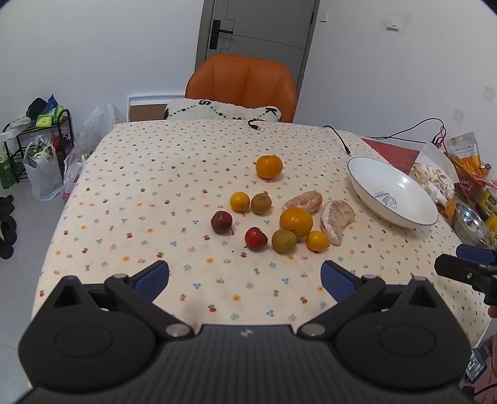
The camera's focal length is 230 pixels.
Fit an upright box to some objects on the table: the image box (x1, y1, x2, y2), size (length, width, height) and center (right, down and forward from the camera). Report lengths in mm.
1. red cherry: [244, 227, 268, 250]; [23, 16, 21]; [7, 44, 248] mm
2. orange fruit: [306, 231, 330, 252]; [28, 17, 20]; [81, 49, 261] mm

